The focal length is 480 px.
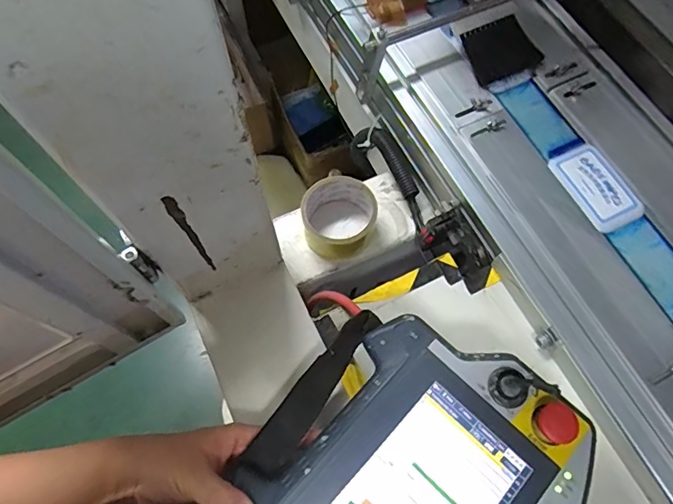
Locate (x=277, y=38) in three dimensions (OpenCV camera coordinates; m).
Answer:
(-0.175, -0.632, 1.430)

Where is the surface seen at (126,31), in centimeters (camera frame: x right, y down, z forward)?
(-8.5, -8.9, 19.6)

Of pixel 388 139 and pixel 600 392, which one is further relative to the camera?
pixel 388 139

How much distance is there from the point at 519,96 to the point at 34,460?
571mm

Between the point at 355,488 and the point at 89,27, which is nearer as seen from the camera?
the point at 89,27

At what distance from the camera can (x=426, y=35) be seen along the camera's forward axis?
560mm

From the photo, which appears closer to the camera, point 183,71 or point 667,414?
point 183,71

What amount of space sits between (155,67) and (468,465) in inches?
12.69

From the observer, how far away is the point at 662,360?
433 mm

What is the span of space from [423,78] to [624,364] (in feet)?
1.189

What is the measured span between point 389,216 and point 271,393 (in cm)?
26.6

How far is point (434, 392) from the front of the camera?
1.194 feet

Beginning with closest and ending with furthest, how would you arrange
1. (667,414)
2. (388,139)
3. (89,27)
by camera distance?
(89,27) < (667,414) < (388,139)

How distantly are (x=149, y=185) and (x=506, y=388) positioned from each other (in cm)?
28.6

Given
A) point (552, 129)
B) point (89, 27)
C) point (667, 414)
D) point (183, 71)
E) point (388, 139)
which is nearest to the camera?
point (89, 27)

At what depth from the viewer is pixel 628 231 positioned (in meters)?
0.481

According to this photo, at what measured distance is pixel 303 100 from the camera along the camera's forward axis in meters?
1.245

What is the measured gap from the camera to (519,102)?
54.7 cm

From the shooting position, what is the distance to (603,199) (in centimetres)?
49.3

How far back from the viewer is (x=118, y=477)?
345mm

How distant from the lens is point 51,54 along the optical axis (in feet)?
0.623

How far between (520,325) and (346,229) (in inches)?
8.99

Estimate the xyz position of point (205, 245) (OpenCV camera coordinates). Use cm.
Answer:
(-10.1, -0.5, 37.4)
